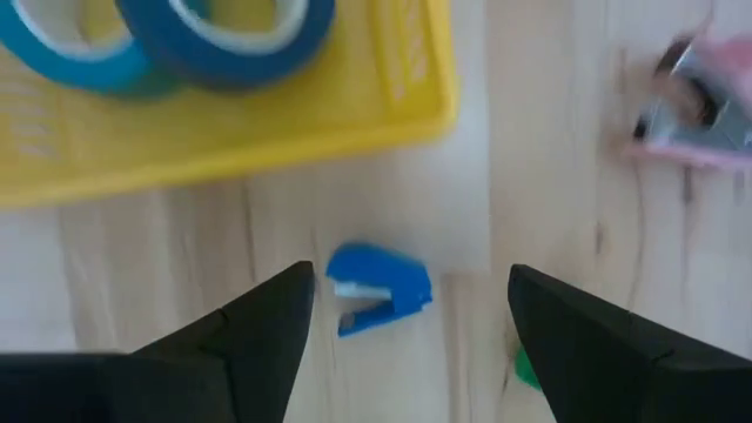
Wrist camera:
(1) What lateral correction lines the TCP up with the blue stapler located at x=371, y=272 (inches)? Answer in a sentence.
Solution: Laterally, the blue stapler located at x=371, y=272 lies away from the gripper tips by 0.5 in to the left.
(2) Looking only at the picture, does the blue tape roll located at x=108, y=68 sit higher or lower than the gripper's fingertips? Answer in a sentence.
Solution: The blue tape roll located at x=108, y=68 is higher in the picture.
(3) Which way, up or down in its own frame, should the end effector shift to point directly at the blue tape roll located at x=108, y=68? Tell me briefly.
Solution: Move up.
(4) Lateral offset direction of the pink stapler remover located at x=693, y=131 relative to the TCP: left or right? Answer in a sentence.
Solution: In the photo, the pink stapler remover located at x=693, y=131 is found to the right of the gripper.
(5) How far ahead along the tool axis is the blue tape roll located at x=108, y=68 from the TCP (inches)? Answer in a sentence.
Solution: Depth-wise, along the approach, the blue tape roll located at x=108, y=68 lies in front of the fingers by 1.3 in.
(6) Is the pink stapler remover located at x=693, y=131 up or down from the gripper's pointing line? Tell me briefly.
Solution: Move up.
